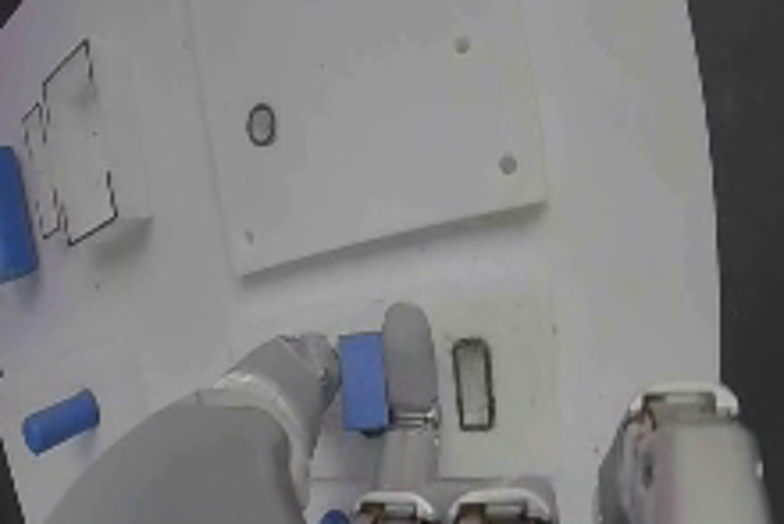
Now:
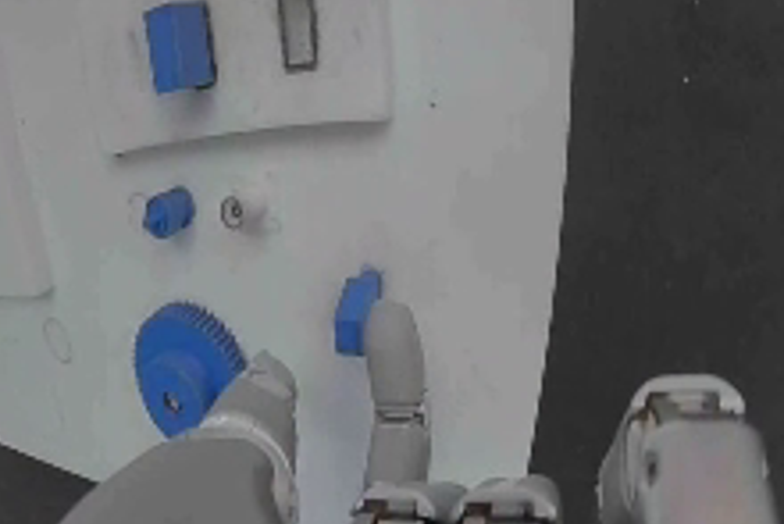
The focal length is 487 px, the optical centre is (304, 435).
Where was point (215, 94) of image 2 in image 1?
[387, 445]
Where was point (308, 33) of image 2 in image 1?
[483, 398]
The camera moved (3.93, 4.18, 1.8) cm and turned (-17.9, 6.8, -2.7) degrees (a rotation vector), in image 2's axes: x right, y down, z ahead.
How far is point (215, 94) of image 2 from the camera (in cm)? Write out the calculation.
Same point in image 1: (387, 445)
Lens distortion: too large to triangulate
Estimated depth ≈ 14.5 cm
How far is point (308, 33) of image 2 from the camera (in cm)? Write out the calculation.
Same point in image 1: (483, 398)
Lens distortion: too large to triangulate
Estimated depth ≈ 12.4 cm
